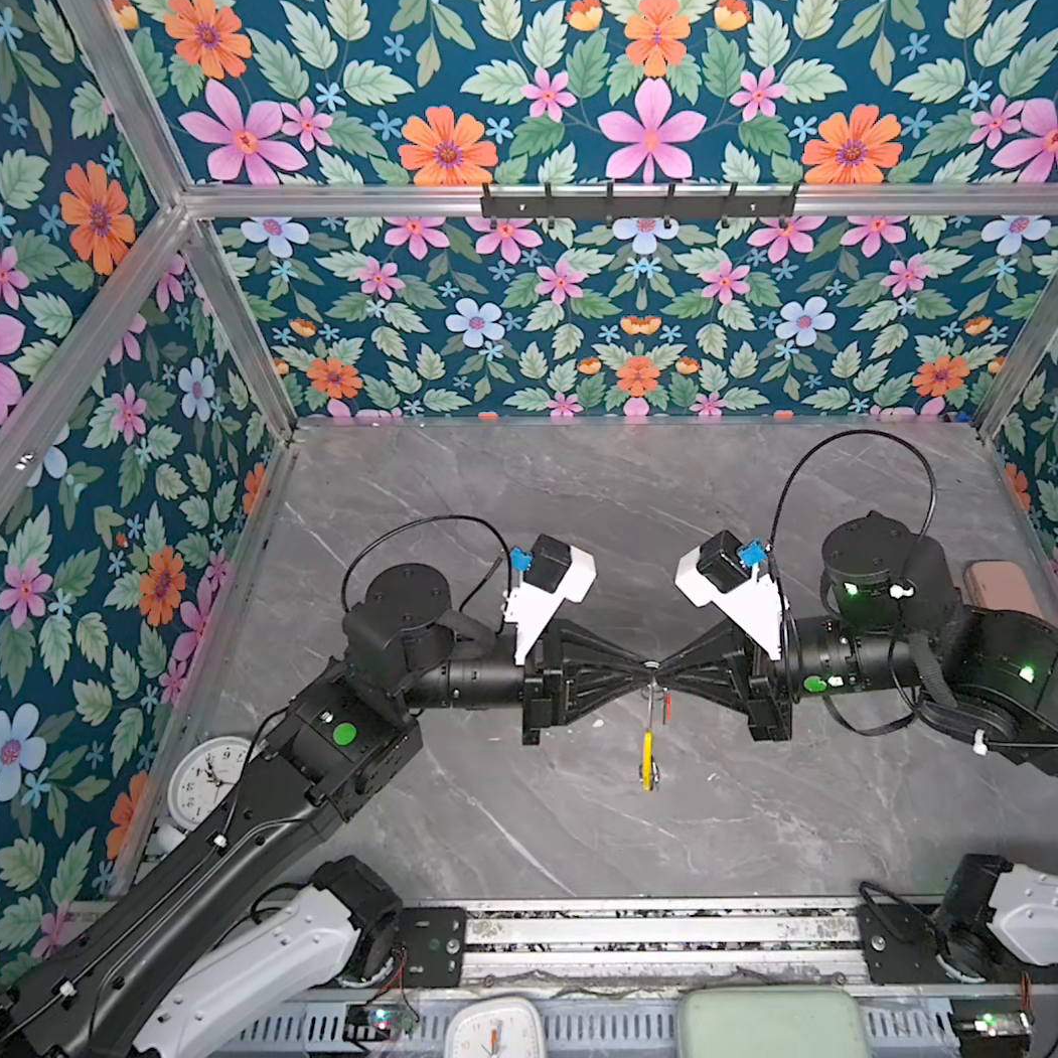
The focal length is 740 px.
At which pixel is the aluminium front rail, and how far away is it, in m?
(820, 922), 0.772 m
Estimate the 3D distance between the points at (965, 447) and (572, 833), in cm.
86.4
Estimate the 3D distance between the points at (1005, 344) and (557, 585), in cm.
95.2
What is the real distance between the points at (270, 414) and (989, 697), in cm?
113.7
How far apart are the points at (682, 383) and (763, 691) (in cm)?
77.3
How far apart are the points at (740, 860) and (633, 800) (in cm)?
13.2
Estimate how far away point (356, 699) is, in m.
0.536
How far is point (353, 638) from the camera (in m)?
0.496
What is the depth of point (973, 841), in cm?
82.6
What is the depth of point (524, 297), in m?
1.093
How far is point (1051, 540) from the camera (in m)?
1.108
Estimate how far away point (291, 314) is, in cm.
110.1
